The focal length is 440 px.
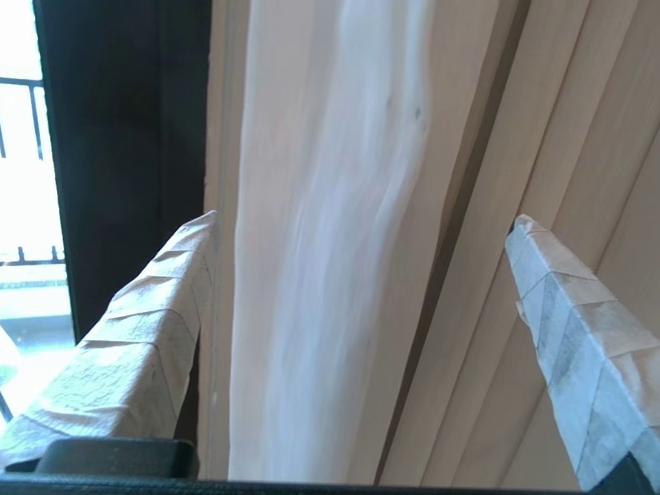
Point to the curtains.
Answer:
[581,137]

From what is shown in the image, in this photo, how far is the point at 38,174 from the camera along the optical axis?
5.891ft

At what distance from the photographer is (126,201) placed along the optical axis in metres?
0.407

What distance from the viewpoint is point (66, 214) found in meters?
0.395

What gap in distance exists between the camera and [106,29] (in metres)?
0.347

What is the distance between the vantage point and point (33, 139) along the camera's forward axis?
175.0 centimetres
